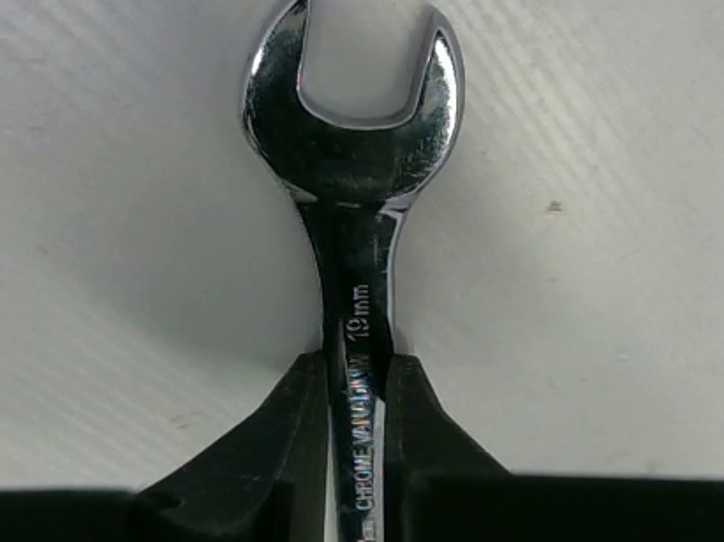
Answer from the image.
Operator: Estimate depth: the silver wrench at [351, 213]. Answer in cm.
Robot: Estimated at 12.7 centimeters.
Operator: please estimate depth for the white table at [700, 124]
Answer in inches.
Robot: 5.1 inches or so.
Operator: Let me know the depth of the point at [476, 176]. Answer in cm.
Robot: It's about 13.0 centimeters away.
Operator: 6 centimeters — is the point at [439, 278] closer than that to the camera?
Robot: no
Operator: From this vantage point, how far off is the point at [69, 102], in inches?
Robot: Estimated at 4.6 inches.
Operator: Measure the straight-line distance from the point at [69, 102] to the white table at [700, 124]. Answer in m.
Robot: Straight line: 0.114 meters.
